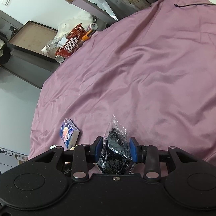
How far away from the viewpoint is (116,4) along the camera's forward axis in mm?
639

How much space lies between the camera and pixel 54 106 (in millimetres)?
444

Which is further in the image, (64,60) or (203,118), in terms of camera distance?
(64,60)

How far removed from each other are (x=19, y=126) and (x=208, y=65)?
5.396 feet

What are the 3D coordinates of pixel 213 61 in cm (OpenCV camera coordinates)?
(15.9, -7.2, 12.7)

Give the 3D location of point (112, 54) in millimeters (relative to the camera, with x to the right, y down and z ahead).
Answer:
(9, -126, 273)

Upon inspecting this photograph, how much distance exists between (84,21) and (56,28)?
1.135 ft

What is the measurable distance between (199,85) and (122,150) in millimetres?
137

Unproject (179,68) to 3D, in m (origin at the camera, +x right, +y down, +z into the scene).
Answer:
(0.114, -0.065, 0.168)

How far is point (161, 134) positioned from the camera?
0.516 ft

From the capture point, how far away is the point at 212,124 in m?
0.114

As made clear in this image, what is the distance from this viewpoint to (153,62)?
0.683 feet

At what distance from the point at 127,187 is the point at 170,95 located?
0.508 ft

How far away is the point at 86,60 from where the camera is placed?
399 mm

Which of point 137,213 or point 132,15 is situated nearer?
point 137,213

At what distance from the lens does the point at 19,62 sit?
43.32 inches

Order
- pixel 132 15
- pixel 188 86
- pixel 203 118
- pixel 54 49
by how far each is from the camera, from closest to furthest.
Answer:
pixel 203 118, pixel 188 86, pixel 132 15, pixel 54 49

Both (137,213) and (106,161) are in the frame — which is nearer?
(137,213)

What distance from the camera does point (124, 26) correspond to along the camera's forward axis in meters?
0.331

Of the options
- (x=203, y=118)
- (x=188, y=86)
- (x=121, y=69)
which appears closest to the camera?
(x=203, y=118)

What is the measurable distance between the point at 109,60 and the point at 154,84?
12.9 centimetres

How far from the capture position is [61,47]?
605 mm

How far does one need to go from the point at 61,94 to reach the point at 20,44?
1.960ft
